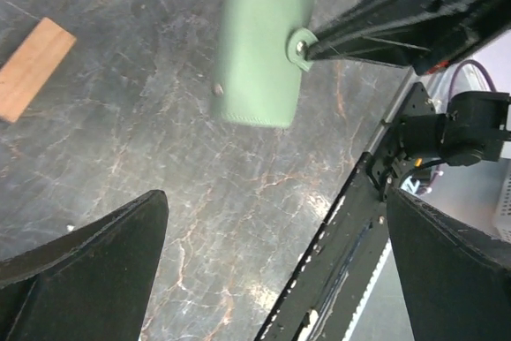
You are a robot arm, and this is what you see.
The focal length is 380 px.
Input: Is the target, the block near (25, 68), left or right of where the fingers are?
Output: Left.
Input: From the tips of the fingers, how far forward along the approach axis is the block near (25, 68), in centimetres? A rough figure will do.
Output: 12 cm.
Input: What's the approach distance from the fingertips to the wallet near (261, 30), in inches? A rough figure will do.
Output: 4 in.
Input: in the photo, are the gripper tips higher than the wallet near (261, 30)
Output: No.
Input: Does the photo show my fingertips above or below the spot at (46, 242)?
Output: Above.
